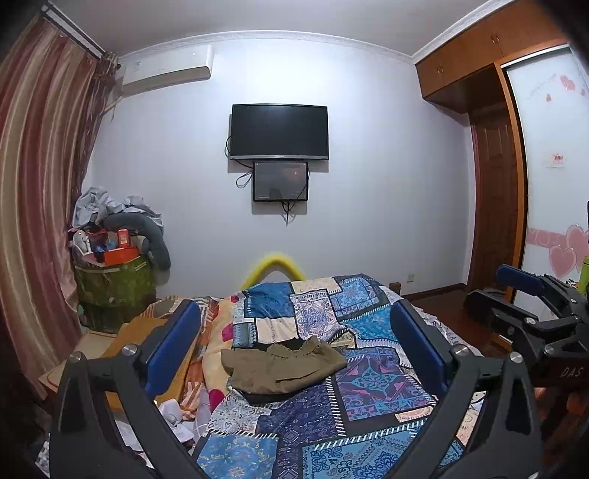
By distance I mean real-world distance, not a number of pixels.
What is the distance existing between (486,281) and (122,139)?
3775 millimetres

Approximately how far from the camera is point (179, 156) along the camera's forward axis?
5.028 feet

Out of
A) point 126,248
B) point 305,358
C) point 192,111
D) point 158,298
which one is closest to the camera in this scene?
point 305,358

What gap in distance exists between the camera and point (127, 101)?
1.351 meters

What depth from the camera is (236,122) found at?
58.50 inches

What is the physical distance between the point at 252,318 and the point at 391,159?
5.593ft

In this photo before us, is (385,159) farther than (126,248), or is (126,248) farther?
(385,159)

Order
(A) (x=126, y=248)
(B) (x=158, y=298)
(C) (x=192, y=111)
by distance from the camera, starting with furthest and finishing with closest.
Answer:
1. (B) (x=158, y=298)
2. (C) (x=192, y=111)
3. (A) (x=126, y=248)

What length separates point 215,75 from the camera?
144.6cm

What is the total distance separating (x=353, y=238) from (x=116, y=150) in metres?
2.201

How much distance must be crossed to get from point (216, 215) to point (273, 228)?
449 millimetres

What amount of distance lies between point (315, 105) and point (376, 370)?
173.5cm

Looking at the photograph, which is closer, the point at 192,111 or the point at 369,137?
the point at 192,111

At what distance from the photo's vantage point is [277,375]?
515 millimetres

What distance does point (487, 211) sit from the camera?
5.692 feet

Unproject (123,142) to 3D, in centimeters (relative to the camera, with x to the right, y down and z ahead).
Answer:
(-146.5, -82.4, 142.1)

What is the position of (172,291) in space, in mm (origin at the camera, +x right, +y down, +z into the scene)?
(-1022, 432, 1683)

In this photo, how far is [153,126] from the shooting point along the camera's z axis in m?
1.449

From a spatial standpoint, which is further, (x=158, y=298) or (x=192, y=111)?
(x=158, y=298)

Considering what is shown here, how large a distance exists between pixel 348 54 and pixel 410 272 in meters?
2.168

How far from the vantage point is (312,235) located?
1.779 meters

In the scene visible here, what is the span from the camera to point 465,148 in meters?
1.886

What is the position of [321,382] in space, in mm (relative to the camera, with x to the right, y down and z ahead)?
(65, 350, 481)
